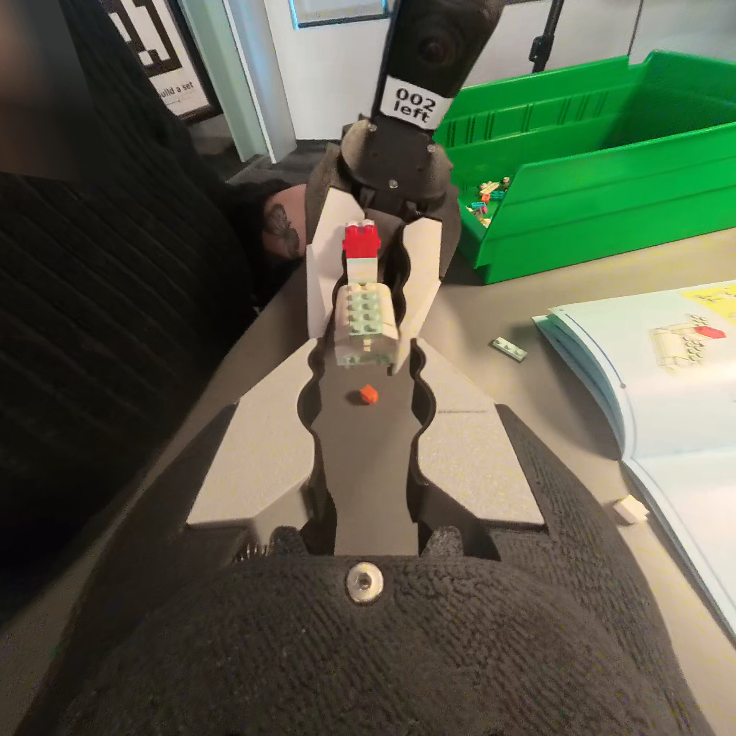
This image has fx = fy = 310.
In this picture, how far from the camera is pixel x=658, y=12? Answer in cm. 168.4
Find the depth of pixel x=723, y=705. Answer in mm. 120
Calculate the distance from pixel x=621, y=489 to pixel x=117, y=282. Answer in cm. 31.7
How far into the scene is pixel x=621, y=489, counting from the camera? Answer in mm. 171
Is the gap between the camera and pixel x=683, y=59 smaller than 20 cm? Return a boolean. false
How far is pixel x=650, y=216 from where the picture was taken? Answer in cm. 25.9
